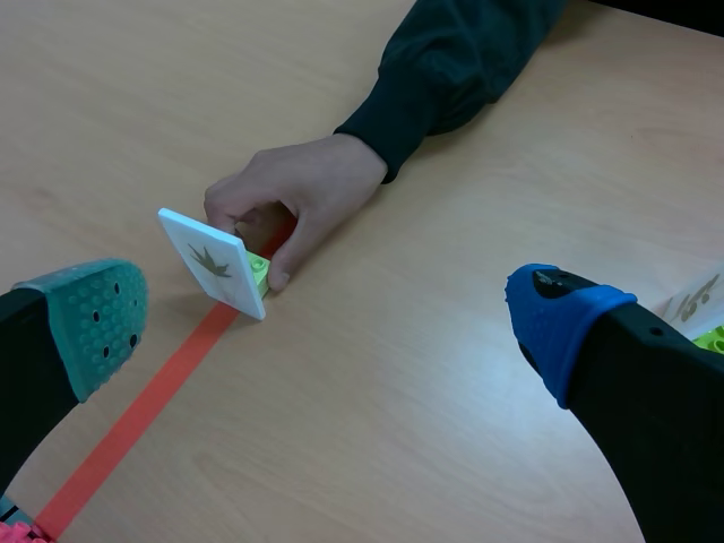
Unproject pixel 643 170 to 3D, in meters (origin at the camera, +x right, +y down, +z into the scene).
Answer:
(0.248, -0.090, 0.396)

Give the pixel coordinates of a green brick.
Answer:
(261,270)

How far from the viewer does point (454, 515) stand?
0.27m

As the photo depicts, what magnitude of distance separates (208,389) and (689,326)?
1.023ft

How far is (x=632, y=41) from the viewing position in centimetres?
48.6

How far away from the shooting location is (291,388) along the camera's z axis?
1.005ft

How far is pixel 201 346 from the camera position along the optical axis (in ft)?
1.06

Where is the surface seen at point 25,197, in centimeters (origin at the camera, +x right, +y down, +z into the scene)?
(-30.7, -6.4, 39.0)

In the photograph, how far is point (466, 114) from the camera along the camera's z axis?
0.38 meters

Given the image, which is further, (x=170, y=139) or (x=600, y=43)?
(x=600, y=43)

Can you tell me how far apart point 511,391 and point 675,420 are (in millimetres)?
249

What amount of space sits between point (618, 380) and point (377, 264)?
28.0 centimetres

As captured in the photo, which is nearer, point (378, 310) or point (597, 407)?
point (597, 407)

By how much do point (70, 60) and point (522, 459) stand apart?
59.2 cm

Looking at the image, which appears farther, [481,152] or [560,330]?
[481,152]

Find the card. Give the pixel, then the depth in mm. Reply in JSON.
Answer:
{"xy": [213, 264], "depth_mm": 282}

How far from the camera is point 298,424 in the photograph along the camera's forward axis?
0.29m

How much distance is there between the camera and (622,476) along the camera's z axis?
0.08m

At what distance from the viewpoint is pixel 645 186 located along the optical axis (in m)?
0.39
